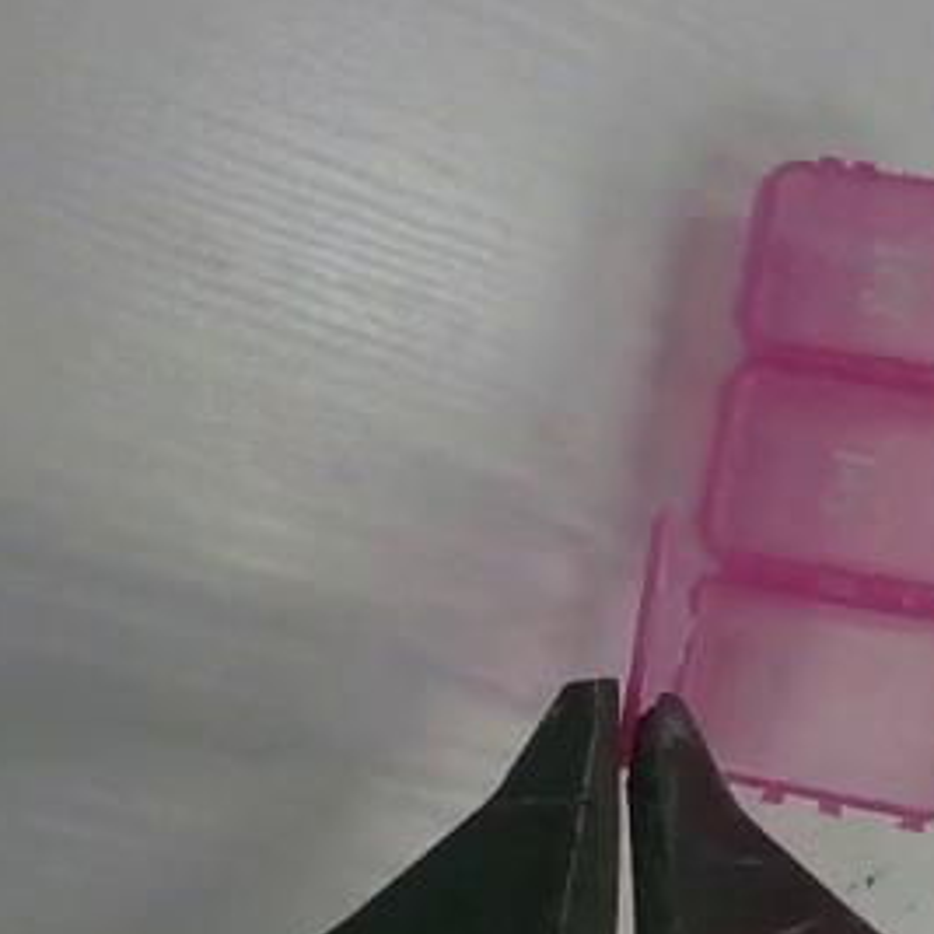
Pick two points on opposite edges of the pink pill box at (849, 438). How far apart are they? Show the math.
True size ≈ 8.7 cm
Opposite edges: (780, 797), (900, 175)
Size in pixels = √((900 - 780)² + (797 - 175)²) = 633 px
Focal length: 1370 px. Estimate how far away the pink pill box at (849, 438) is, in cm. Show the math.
Distance = focal length · true size / size in pixels = 1370 · 8.7 / 633 = 18.8 cm
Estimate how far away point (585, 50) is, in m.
0.189
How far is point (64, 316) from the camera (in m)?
0.159
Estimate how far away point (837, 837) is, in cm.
20.6
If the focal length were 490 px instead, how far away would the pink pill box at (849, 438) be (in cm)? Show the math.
Distance = focal length · true size / size in pixels = 490 · 8.7 / 633 = 6.7 cm
